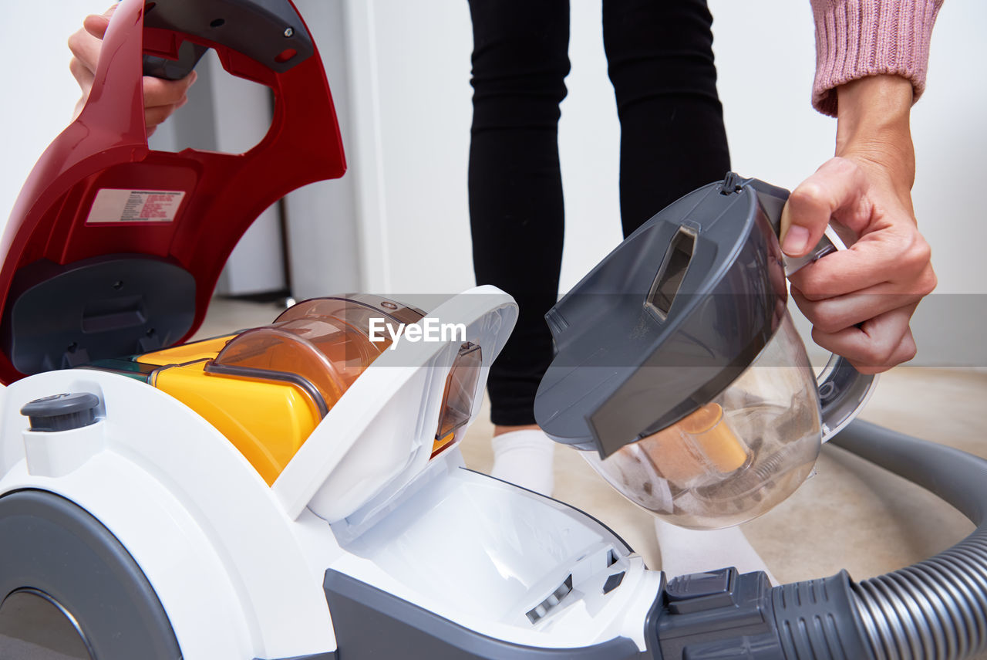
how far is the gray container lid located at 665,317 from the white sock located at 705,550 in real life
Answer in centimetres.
around 30.6 centimeters
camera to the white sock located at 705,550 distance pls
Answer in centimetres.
around 73.2 centimeters
